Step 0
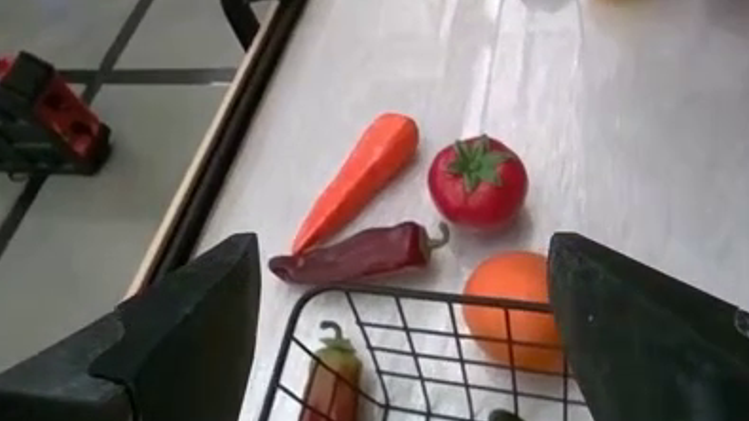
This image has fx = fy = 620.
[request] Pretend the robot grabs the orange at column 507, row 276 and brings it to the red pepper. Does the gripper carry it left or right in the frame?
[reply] Left
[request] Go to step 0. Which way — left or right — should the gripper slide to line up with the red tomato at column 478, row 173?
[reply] Right
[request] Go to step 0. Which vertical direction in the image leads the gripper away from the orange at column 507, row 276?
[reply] Up
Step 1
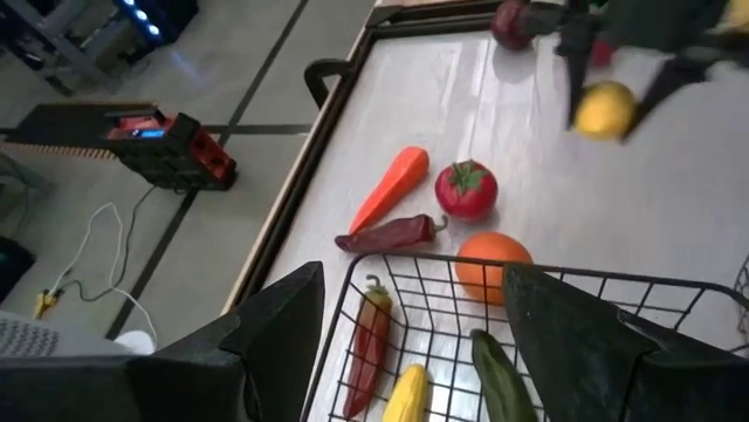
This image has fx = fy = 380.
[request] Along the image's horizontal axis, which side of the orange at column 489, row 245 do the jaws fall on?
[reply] Left
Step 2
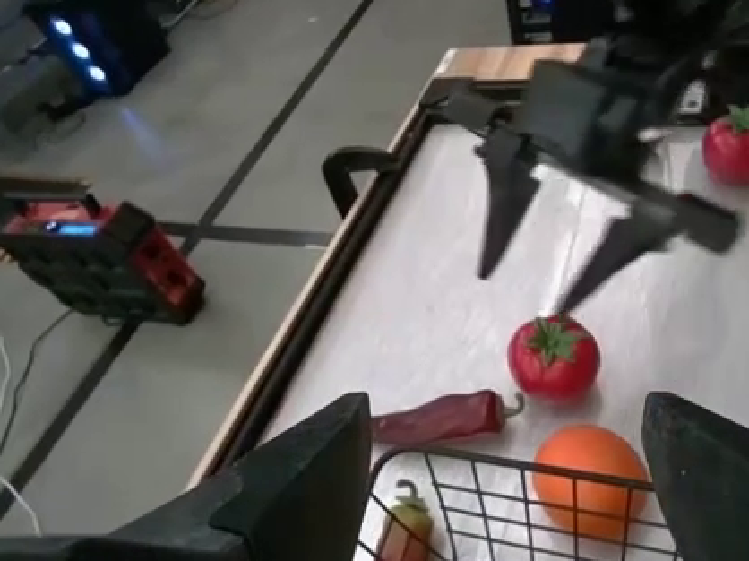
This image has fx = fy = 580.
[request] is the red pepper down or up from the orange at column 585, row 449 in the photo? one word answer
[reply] Down
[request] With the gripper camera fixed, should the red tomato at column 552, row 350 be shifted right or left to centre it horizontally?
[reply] Left
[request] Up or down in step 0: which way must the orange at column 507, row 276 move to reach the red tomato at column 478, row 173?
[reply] Up
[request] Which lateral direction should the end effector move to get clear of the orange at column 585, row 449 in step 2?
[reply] Left
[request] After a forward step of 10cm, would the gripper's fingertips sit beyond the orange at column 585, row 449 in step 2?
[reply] No
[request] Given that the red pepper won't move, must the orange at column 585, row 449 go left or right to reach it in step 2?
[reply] Left
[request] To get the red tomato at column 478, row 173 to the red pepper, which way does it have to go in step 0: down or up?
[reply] Down
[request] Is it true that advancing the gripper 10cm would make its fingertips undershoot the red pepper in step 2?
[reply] Yes
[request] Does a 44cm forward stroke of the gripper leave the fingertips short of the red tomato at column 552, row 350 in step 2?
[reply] No
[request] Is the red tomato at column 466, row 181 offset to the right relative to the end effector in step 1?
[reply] Yes
